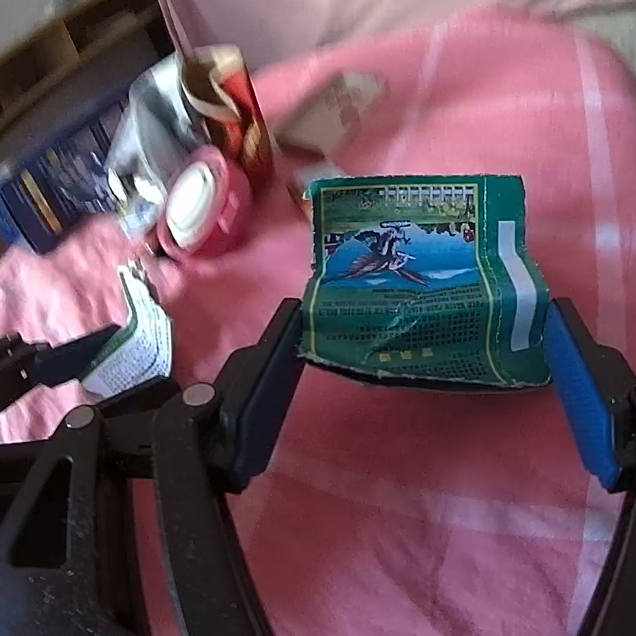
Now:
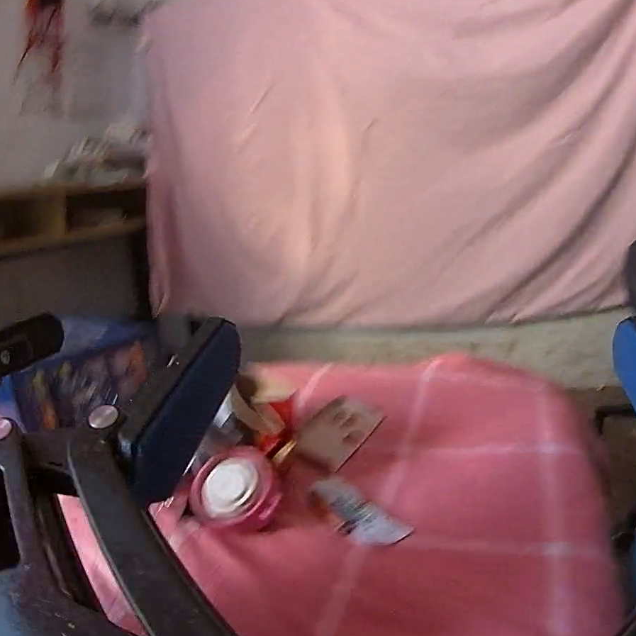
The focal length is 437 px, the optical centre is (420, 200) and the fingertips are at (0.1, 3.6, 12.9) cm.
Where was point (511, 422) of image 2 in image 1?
[546, 70]
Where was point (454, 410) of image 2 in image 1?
[474, 62]
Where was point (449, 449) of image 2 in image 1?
[466, 106]
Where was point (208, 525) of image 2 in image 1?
[181, 260]
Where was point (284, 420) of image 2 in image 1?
[242, 94]
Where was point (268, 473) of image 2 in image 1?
[225, 172]
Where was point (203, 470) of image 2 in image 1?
[167, 191]
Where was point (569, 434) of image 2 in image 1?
[622, 88]
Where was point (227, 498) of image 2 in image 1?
[190, 216]
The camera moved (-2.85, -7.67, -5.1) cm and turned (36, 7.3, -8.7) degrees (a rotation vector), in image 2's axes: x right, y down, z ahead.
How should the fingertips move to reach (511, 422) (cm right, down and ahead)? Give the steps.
In image 1: (546, 70)
Lens distortion: too large to triangulate
Depth ≈ 29.7 cm
Right of the camera ≈ 6.9 cm
Down from the camera ≈ 16.9 cm
Offset = (right, down, depth) − fingertips = (6.9, 16.9, 29.7) − (0.1, 3.6, 12.9) = (6.8, 13.3, 16.8) cm
Between the fingers? no
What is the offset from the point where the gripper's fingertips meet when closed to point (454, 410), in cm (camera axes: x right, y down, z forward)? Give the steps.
In image 1: (474, 62)
Lens distortion: too large to triangulate
Depth ≈ 32.1 cm
Right of the camera ≈ 2.7 cm
Down from the camera ≈ 16.8 cm
Offset = (right, down, depth) − fingertips = (2.7, 16.8, 32.1) − (0.1, 3.6, 12.9) = (2.6, 13.2, 19.2) cm
Between the fingers? no
